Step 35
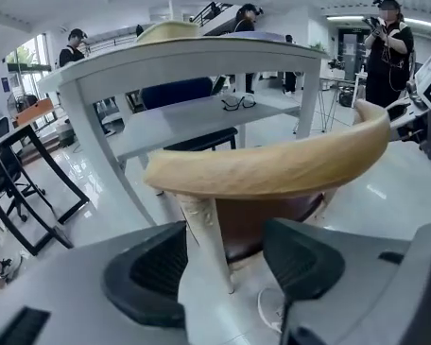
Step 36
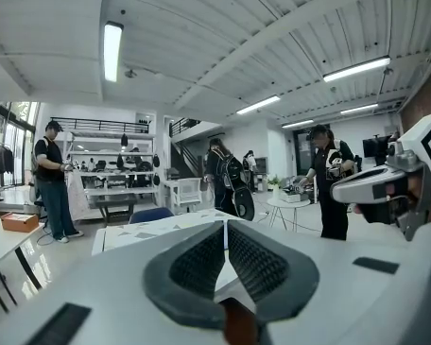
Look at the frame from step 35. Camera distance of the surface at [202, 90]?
80.0 centimetres
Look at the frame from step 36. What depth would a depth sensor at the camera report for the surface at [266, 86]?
274.4 centimetres
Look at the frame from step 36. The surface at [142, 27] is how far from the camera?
113.4 centimetres
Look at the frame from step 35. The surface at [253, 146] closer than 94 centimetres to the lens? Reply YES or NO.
NO
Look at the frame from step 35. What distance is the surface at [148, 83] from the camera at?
20.8 centimetres
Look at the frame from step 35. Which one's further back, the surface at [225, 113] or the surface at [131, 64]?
The surface at [225, 113]
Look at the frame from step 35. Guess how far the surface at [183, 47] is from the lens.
17.7 centimetres
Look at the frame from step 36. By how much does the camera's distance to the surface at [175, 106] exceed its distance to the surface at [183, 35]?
225.4 centimetres
